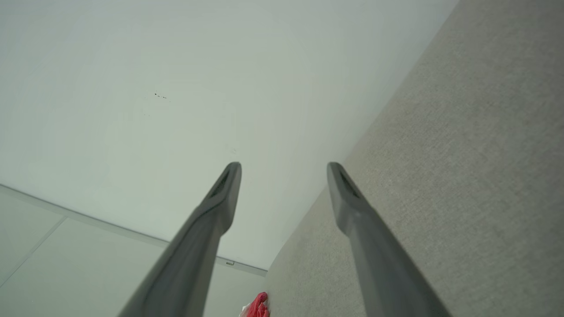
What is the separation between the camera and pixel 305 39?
50.0cm

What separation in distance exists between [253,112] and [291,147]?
156 millimetres

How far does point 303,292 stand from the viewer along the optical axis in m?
0.385

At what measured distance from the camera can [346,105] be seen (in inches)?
22.36

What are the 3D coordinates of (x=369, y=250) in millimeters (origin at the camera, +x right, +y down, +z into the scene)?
(28, 29, 66)

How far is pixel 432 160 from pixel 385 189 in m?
0.071

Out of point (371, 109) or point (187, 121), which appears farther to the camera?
point (187, 121)

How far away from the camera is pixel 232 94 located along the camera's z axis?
1.968 ft

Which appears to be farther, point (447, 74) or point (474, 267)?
point (447, 74)

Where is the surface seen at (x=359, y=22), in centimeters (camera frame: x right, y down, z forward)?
(17.3, -29.3, 46.5)

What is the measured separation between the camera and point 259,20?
0.493 metres

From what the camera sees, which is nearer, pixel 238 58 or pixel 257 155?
pixel 238 58

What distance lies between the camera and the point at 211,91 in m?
0.605

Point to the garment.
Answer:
(257, 307)

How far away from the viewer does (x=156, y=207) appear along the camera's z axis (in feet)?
3.008

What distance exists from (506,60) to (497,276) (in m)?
0.186

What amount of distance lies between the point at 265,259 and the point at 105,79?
0.956 meters

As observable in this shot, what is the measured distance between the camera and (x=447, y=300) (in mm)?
158
